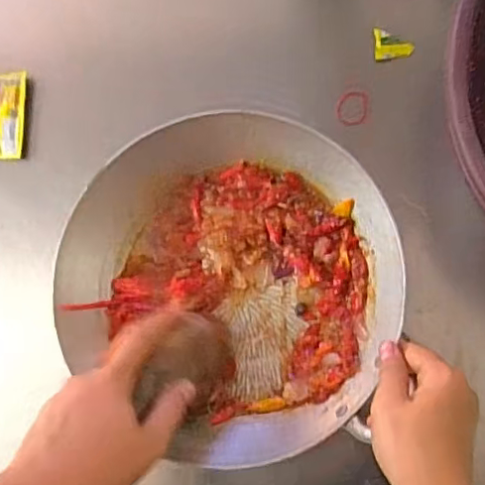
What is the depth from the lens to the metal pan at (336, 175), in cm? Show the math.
Edge pixels: (229, 111), (229, 469)
Physical size across the view ≈ 30.1 cm
Size in the image = 469 − 111 = 358 px
Focal length ≈ 570 px
Depth = focal length × physical size ÷ size in the image = 570 × 30.1 ÷ 358 = 47.9 cm
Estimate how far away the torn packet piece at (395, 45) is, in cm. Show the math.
Edge pixels: (373, 46), (415, 47)
Physical size across the view ≈ 3.7 cm
Size in the image = √((415 − 373)² + (47 − 46)²) = 42 px
Depth = focal length × physical size ÷ size in the image = 570 × 3.7 ÷ 42 = 50.2 cm
